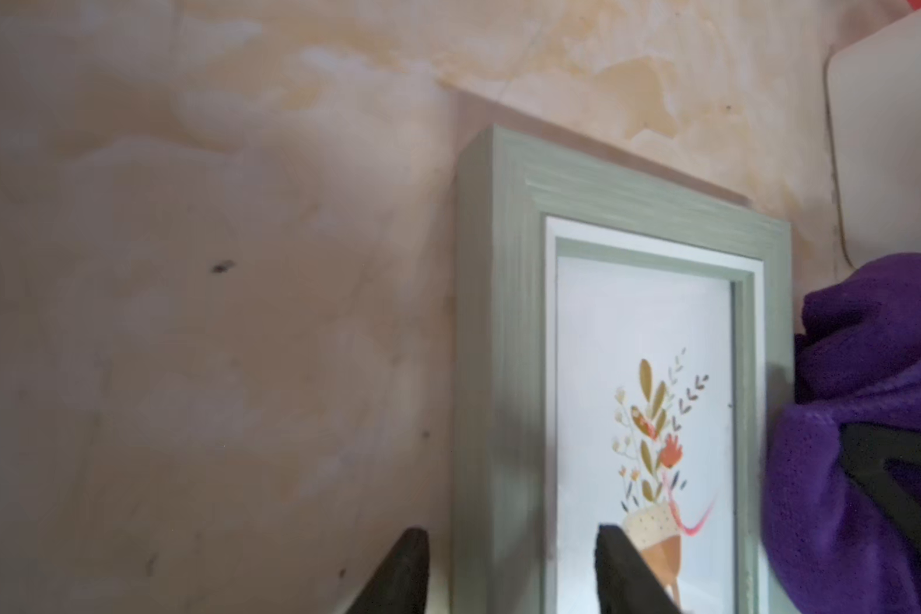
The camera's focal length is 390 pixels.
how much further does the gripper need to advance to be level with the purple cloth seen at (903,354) 63 millimeters
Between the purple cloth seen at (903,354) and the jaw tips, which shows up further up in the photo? The purple cloth seen at (903,354)
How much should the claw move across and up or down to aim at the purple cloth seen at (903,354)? Right by 148 millimeters / up by 13 millimeters
